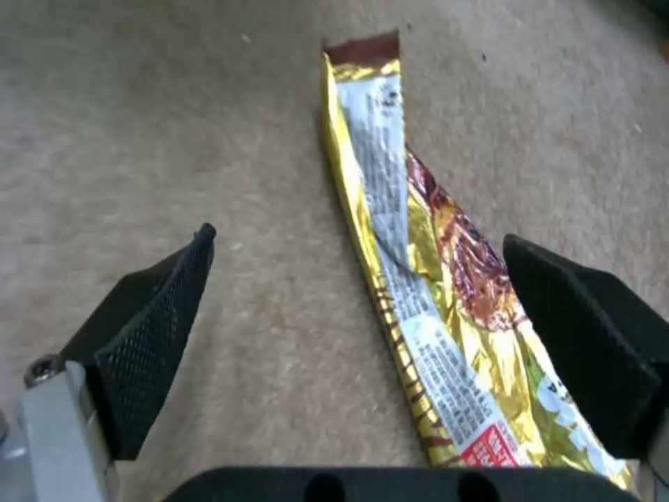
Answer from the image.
* **Euclidean distance the point at (613, 434) to the point at (17, 132) (cm):** 21
* **Euclidean distance the point at (49, 328) to the point at (127, 326) (cm):** 7
* **Euclidean distance the point at (17, 84) to the point at (72, 475) (cm):** 15
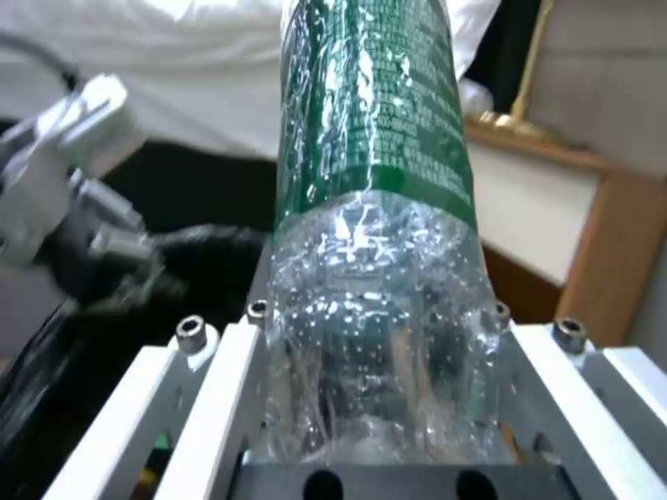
* **Euclidean distance the point at (562, 277) to the point at (626, 257) (cm):** 14
* **Euclidean distance the point at (520, 62) to the point at (619, 21) (cm):** 21
* **Euclidean distance the point at (649, 337) to the point at (508, 51) (cm):** 62
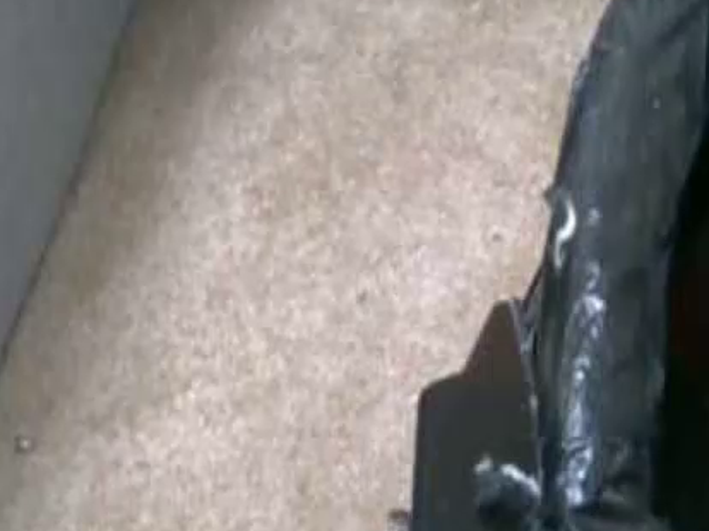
* **Euclidean distance the point at (480, 175) to the point at (223, 190) (cm):** 18
* **Euclidean distance the point at (673, 98) to the point at (387, 365) (cm):** 37
* **Euclidean distance the point at (452, 244) to the point at (122, 197) (cm):** 24
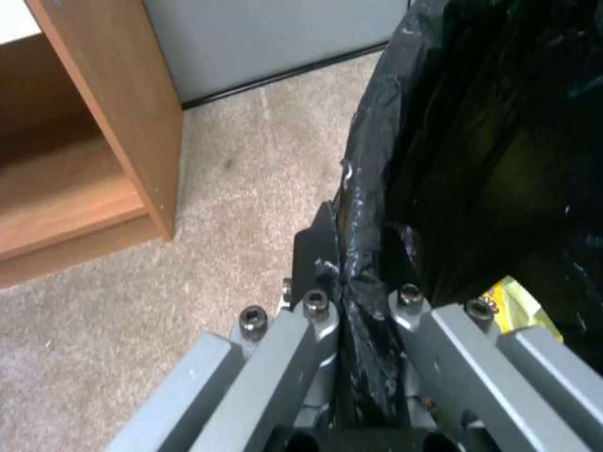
* **Euclidean distance the point at (574, 68) to the point at (184, 260) (cm):** 47
* **Euclidean distance the point at (524, 128) to the point at (223, 233) (cm):** 41
* **Euclidean distance the point at (567, 387) to the point at (192, 154) (cm):** 63
